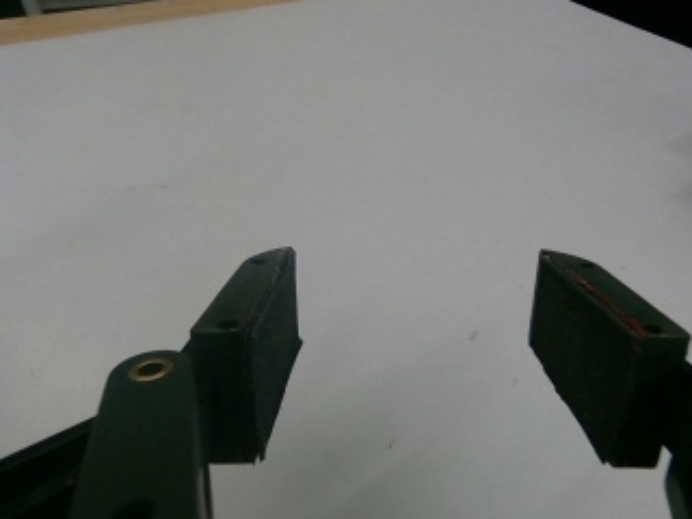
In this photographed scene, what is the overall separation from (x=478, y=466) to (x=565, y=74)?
30.8 centimetres

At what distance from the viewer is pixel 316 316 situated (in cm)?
17.4

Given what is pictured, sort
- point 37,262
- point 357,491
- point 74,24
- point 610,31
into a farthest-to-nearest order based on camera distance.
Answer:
1. point 610,31
2. point 74,24
3. point 37,262
4. point 357,491

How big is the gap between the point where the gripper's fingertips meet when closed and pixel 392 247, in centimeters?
9.1

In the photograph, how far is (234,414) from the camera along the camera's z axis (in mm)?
74

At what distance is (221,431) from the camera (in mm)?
75

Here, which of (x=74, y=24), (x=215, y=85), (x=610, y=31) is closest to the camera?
(x=215, y=85)

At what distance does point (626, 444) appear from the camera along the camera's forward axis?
0.071 meters

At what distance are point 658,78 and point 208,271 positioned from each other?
1.200 feet

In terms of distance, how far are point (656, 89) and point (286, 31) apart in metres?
0.279

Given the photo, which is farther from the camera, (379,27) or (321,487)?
(379,27)

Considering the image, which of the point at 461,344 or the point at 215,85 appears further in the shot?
the point at 215,85

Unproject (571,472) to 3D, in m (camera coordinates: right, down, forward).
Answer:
(0.070, 0.066, 0.141)

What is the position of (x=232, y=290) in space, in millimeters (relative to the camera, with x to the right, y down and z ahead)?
(-20, 6, 84)

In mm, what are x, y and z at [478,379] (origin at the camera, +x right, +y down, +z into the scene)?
(46, 42, 161)

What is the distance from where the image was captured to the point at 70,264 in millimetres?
183

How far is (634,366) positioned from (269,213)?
0.167 meters

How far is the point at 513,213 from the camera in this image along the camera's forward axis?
223 mm

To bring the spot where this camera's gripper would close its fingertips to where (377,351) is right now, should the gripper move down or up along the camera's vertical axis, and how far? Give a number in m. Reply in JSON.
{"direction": "down", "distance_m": 0.026}

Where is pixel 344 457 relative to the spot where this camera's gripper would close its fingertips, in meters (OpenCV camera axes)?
(-0.016, 0.053, 0.029)

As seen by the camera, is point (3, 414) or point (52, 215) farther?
point (52, 215)

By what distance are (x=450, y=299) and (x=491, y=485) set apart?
0.230 ft

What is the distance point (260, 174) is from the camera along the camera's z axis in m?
0.230

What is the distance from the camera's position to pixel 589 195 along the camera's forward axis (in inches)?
9.37

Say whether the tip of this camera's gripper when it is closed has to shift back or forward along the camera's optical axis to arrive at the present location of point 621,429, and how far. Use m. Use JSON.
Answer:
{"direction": "back", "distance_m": 0.042}

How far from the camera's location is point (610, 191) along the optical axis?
24.2 cm
